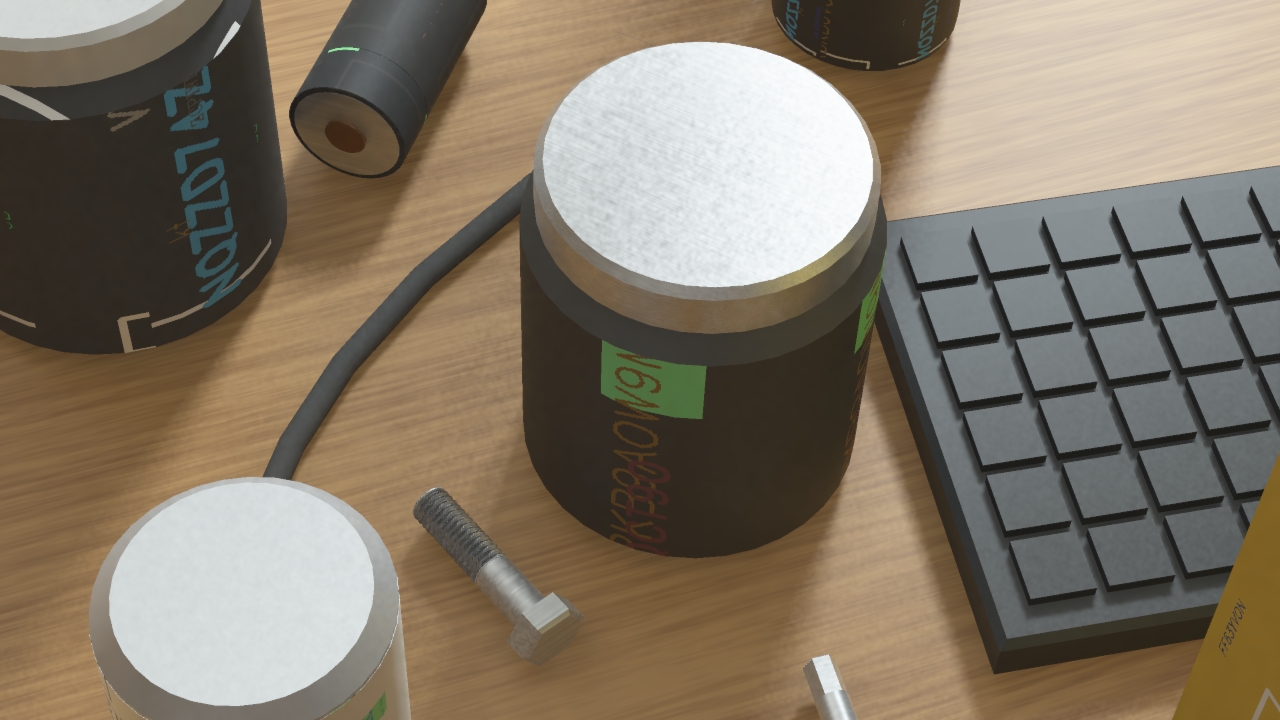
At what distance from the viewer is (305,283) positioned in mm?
633

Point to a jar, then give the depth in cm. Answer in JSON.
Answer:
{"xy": [698, 296], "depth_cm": 50.6}

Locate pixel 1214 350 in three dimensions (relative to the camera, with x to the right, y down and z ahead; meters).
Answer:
(0.142, -0.002, 0.606)

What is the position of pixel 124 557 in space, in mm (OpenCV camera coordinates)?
(-89, 34, 422)

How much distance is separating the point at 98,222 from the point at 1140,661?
0.263 m

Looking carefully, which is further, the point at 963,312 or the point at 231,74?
the point at 963,312

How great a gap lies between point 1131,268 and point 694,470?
5.70 inches

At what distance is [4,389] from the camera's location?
61.0 cm

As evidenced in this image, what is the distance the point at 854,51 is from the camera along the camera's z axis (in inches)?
26.54

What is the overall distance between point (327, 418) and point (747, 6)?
183 millimetres

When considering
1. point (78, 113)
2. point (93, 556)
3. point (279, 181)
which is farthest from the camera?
point (279, 181)

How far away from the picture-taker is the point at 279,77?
26.68 inches

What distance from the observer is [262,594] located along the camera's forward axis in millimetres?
418

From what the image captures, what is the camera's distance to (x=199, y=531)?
1.397 feet

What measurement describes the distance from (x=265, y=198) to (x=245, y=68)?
0.047 m

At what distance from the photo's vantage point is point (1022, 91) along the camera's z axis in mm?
682

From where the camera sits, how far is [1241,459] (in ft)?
1.922

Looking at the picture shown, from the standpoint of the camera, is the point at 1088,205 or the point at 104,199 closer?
the point at 104,199
